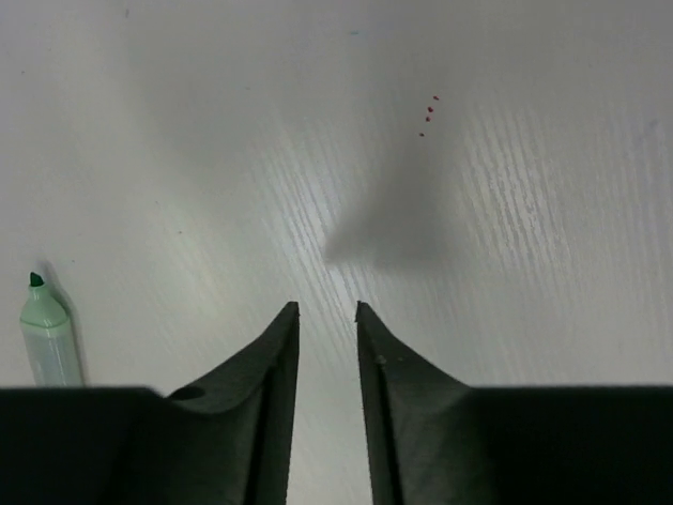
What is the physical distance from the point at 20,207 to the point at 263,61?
5.39 inches

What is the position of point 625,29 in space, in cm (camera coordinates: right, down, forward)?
(8.2, -6.3, 11.8)

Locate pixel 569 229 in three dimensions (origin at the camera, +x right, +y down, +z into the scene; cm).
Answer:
(8.0, -0.8, 14.3)

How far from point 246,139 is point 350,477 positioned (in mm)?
174

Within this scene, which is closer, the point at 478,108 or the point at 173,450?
the point at 173,450

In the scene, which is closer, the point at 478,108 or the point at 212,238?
the point at 478,108

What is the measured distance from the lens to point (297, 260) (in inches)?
6.69

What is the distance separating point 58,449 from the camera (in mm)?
31

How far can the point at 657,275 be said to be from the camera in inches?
5.63

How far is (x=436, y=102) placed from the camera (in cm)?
13.6

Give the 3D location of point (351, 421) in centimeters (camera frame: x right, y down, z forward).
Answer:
(0.7, 8.0, 19.8)

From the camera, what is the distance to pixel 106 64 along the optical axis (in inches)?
6.06

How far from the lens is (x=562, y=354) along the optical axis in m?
0.16

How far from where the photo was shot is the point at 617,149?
0.13m

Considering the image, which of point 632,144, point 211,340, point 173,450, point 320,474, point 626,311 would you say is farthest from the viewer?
point 320,474

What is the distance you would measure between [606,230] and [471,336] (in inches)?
2.41

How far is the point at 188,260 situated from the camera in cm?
18.1

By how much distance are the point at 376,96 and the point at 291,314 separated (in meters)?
0.08

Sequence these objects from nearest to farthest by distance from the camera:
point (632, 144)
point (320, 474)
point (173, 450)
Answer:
point (173, 450)
point (632, 144)
point (320, 474)

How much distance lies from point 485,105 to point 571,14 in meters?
0.03

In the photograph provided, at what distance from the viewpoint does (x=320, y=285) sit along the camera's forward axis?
17.2 cm

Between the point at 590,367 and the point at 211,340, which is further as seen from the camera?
the point at 211,340

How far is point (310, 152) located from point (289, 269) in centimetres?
4.9
